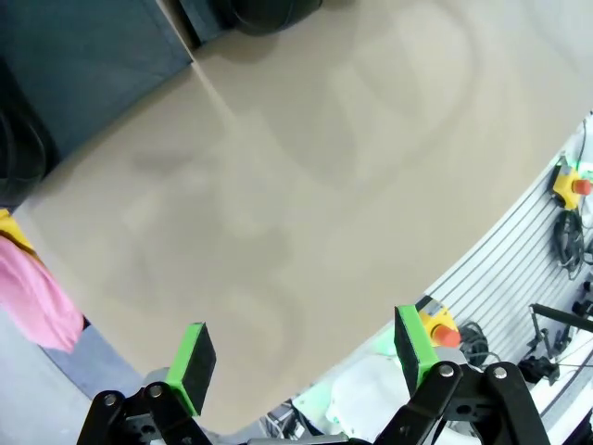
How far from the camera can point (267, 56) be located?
315 mm

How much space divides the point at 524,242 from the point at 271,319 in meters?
0.611

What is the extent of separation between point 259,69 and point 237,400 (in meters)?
0.381

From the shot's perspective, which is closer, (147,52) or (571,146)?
(147,52)

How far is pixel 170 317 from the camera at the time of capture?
33.6 centimetres

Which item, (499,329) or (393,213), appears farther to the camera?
(499,329)

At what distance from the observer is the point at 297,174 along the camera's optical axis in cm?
34.6

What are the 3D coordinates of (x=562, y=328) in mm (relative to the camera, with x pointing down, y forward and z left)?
(293, 731, -767)

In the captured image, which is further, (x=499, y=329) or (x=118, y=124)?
(x=499, y=329)

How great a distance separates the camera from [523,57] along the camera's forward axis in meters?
0.402

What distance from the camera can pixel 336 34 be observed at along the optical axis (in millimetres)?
329

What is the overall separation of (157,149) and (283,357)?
0.885 ft

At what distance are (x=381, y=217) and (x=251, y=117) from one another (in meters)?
0.182

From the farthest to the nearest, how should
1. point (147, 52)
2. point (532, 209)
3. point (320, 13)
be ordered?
1. point (532, 209)
2. point (320, 13)
3. point (147, 52)

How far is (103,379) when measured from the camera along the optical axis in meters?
1.196

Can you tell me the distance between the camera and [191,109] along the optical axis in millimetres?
307

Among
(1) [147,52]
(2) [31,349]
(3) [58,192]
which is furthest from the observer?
(2) [31,349]

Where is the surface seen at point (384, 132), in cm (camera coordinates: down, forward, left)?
(-10.8, 36.2, -9.7)

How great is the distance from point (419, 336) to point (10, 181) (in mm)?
294

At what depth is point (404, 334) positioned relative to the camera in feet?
0.414

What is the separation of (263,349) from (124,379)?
4.037ft

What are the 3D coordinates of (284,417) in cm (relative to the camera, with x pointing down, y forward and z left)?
(34.4, 54.3, 2.6)

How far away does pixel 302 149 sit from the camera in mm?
342
